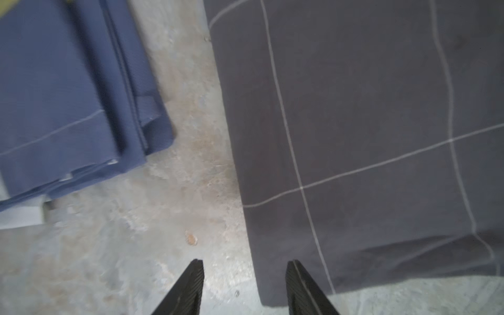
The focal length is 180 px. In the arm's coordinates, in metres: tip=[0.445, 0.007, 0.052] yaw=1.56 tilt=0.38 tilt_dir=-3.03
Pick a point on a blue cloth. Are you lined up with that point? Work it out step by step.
Blue cloth: at (60, 103)
Where the gripper would land: (250, 234)
Error right in the image ≈ -0.129 m
Error up in the image ≈ 0.084 m
Image right, in the arm's axes = (cos(yaw), sin(yaw)) = (cos(1.56), sin(1.56)) = (0.011, 1.000)
Image up, in the arm's axes = (-sin(yaw), cos(yaw)) = (-1.000, 0.011)
Move = error right × image right + error up × image up = -0.129 × (0.011, 1.000) + 0.084 × (-1.000, 0.011) = (-0.085, -0.128) m
Target = tip + move = (0.445, 0.007) + (-0.085, -0.128) = (0.360, -0.121) m
Distance to move = √((-0.085)² + (-0.128)²) = 0.154 m
Lined up (within 0.02 m)? 0.154 ≥ 0.02, so no
